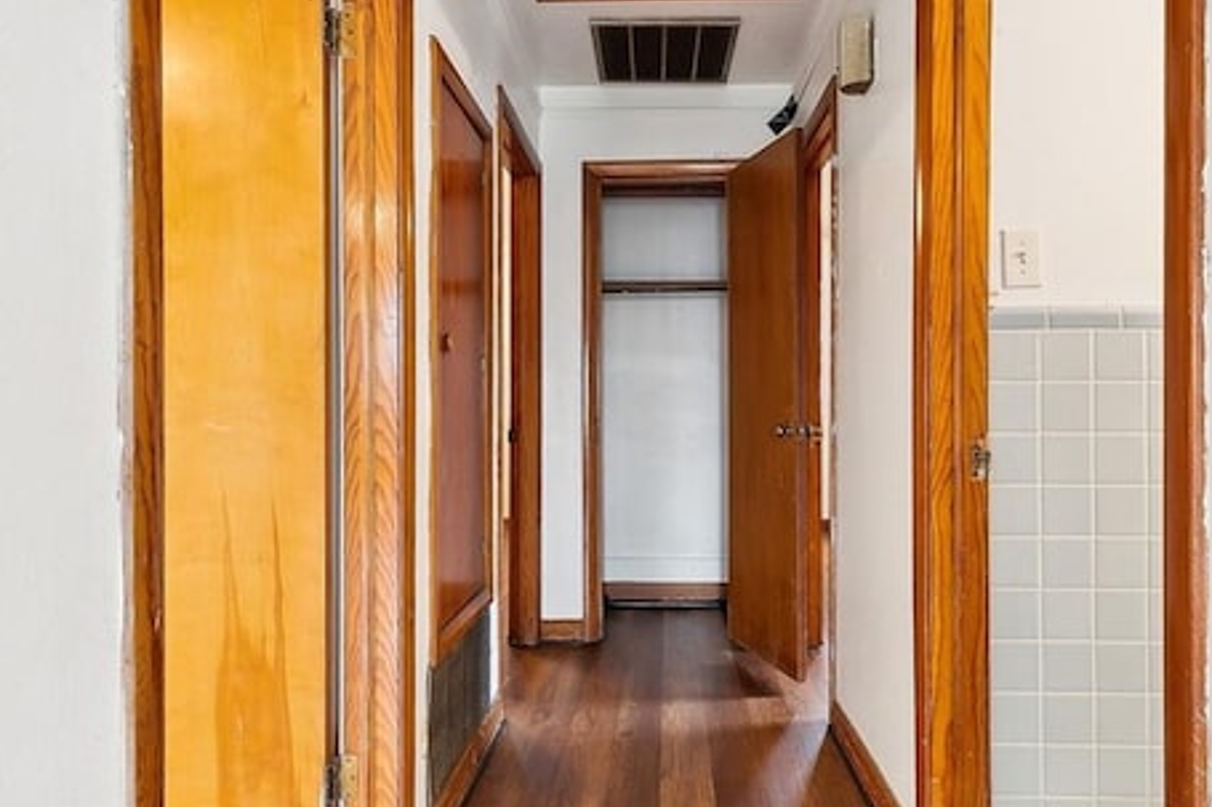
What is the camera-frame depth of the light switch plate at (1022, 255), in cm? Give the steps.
Edges: (1018, 229), (1021, 289)
Real size across the line of sight: about 12.2 cm
Size in the image = sqrt((1021 - 1018)^2 + (289 - 229)^2) = 60 px
Focal length: about 930 px
Depth = focal length * real size / size in the image = 930 * 12.2 / 60 = 189.1 cm
